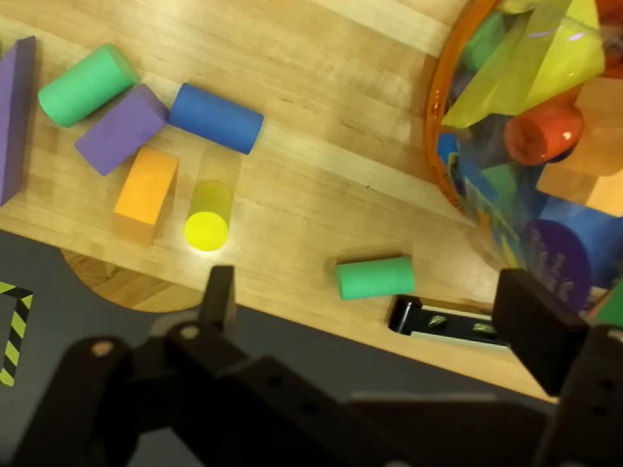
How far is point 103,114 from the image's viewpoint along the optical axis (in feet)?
1.369

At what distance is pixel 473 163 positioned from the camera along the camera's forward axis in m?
0.371

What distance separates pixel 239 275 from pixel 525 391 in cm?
38.8

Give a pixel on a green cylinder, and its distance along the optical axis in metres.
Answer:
(376, 277), 0.478 metres

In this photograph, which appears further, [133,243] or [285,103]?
[133,243]

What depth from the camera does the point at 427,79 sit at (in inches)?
17.14

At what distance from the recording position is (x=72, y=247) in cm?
46.6

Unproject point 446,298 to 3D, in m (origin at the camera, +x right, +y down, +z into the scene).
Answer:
(0.148, 0.072, 0.536)

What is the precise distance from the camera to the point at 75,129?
42.2 centimetres

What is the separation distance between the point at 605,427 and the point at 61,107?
41.5 centimetres

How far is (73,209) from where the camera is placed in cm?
45.3

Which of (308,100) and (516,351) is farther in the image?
(308,100)

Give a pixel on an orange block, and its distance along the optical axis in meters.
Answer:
(145,187), 0.418 meters

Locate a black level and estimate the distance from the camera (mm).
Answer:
(450,322), 533 mm

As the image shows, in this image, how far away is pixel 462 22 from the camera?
16.04 inches

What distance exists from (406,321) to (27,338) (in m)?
1.596

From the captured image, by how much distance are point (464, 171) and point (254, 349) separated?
1470 millimetres

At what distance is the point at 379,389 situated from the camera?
185.5 centimetres

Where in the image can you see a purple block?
[122,130]

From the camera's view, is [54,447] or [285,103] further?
[285,103]

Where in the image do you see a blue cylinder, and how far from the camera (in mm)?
(215, 119), 388 mm

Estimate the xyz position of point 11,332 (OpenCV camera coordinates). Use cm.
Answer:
(-106.4, 35.1, 161.7)
